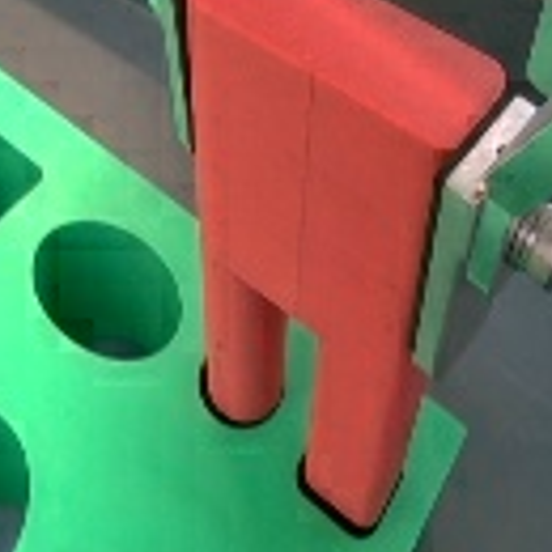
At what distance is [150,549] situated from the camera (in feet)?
0.577

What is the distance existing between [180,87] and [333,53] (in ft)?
0.138

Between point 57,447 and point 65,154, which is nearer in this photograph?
point 57,447

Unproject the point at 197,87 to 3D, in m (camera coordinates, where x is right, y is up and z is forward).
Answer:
(-0.016, 0.028, 0.136)

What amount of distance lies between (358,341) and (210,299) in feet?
0.154

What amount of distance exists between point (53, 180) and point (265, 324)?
0.115 m

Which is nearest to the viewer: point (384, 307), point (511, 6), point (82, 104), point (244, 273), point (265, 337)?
point (384, 307)

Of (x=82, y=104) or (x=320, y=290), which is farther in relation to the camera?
(x=82, y=104)

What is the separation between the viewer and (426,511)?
0.615 feet

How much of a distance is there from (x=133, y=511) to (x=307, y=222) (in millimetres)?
88

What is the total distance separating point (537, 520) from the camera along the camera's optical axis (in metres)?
0.244

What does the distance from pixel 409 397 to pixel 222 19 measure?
0.230 ft

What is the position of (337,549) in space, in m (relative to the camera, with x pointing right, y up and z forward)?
(0.017, -0.057, 0.180)

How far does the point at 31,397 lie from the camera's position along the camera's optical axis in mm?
198

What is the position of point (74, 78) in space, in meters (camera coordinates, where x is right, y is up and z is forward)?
(-0.106, 0.077, 0.357)

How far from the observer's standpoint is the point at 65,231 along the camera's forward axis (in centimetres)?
23.7

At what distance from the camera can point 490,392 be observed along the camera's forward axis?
27.3 centimetres

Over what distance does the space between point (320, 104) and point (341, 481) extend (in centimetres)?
7.8

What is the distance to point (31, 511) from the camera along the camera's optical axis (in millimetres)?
179

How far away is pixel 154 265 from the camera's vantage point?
0.774ft

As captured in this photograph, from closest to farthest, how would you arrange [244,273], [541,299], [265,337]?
1. [244,273]
2. [265,337]
3. [541,299]

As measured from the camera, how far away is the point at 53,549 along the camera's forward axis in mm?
174

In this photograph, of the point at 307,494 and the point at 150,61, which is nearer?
the point at 307,494
